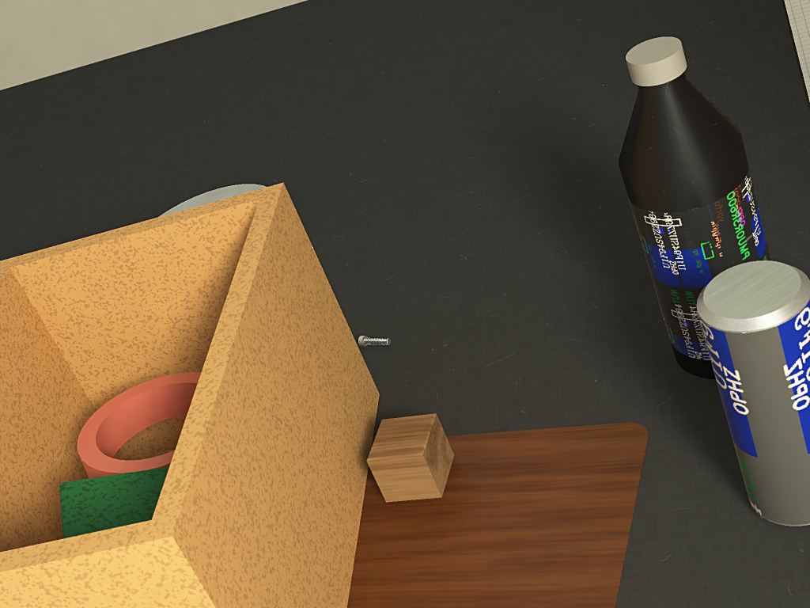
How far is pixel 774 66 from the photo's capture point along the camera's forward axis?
1.07m

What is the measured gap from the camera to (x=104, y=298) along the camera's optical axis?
0.84 metres

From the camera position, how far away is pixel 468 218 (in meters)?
1.04

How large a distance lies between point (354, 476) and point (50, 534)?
0.626 ft

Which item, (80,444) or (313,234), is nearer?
(80,444)

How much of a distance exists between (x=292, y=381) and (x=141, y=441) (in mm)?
219

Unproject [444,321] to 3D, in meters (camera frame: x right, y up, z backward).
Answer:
(0.028, -0.012, -0.930)

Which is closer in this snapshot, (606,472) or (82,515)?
(82,515)

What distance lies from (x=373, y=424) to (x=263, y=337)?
172mm

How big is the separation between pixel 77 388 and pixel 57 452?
0.06 m

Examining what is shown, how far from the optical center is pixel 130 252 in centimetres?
81.8

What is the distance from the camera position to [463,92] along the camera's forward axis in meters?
1.23

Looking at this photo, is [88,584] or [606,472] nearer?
[88,584]

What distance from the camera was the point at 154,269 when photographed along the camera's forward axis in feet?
2.70

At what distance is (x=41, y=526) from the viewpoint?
79.7 cm

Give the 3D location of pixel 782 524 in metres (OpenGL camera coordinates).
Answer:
(0.191, -0.111, -0.665)

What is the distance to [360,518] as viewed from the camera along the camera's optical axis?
0.79 metres
